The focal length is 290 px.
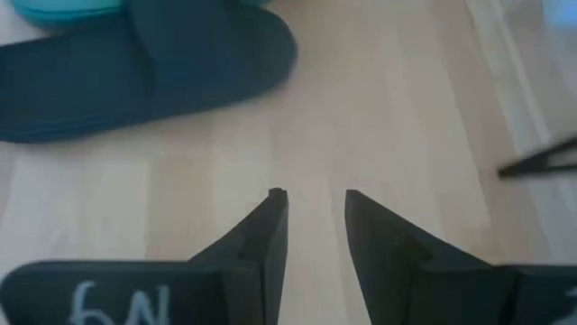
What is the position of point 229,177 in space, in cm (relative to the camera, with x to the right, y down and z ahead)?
(-4.5, 1.1, 23.0)

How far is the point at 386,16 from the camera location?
31.0cm

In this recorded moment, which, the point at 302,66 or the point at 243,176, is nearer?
the point at 243,176

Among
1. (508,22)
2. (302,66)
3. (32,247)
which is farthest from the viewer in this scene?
(508,22)

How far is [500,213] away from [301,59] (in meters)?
0.225

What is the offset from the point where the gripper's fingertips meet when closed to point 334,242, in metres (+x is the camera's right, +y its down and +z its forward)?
(0.026, 0.042, 0.117)

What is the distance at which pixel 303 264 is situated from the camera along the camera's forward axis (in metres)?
0.217

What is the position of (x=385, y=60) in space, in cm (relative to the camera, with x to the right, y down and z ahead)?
(9.8, -10.1, 29.0)

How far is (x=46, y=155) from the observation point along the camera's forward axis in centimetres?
21.5

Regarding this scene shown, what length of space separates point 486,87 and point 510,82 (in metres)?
0.032

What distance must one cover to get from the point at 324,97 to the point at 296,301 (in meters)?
0.169

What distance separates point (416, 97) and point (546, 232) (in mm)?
163

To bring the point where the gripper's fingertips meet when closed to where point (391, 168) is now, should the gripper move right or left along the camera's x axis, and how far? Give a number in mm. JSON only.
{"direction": "right", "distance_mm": 80}

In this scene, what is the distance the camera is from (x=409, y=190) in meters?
0.249

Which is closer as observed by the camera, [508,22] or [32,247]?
[32,247]

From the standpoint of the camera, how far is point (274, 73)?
0.242 meters

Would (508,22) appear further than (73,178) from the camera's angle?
Yes

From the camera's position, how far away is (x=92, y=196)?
21.1 centimetres

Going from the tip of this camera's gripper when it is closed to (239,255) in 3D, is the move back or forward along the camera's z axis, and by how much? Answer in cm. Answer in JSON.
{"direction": "back", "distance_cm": 4.7}

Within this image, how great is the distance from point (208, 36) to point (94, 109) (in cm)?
9.7

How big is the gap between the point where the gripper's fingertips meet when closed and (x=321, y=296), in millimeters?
130

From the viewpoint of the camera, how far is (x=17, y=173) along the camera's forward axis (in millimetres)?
209

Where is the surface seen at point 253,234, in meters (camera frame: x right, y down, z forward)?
(-0.008, 0.017, 0.073)

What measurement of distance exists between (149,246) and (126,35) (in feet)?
0.535

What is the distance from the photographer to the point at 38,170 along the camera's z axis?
21.1 cm

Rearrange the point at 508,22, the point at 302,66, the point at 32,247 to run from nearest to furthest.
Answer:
the point at 32,247 → the point at 302,66 → the point at 508,22

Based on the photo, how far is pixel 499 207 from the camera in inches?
10.12
